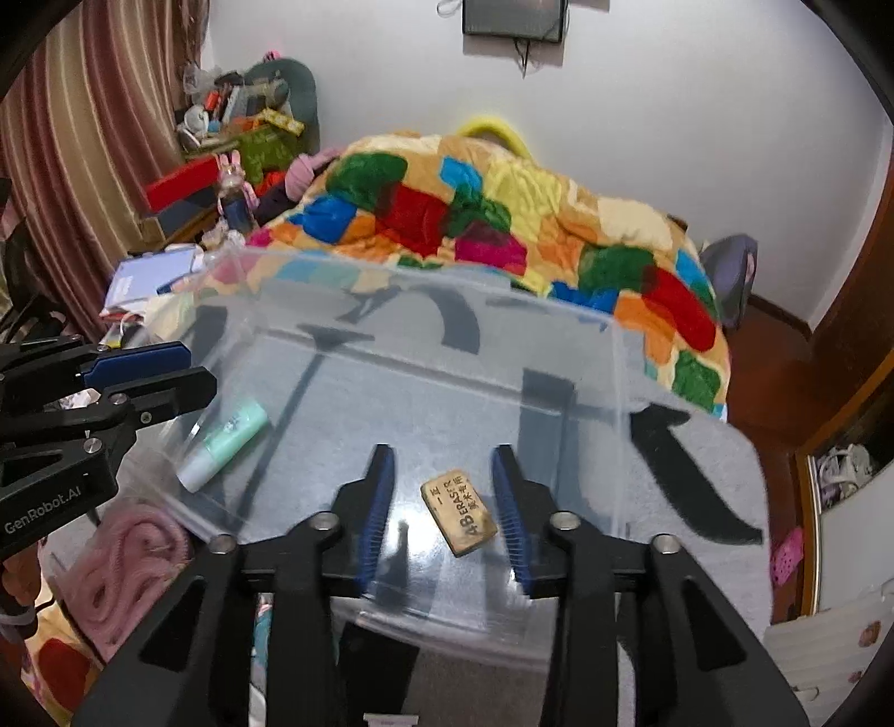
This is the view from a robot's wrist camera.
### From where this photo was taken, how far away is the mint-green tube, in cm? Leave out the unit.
17.3

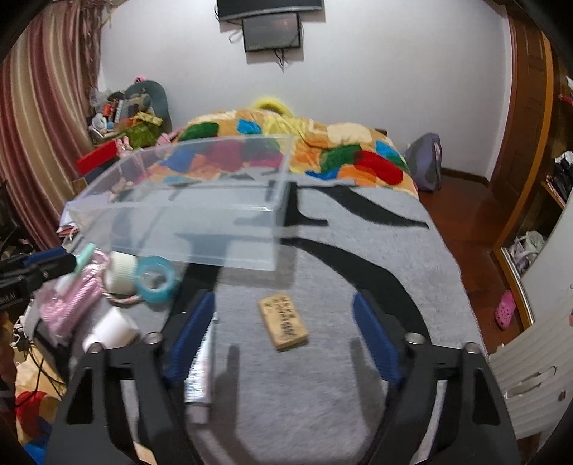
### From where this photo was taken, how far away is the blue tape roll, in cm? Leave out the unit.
19.0

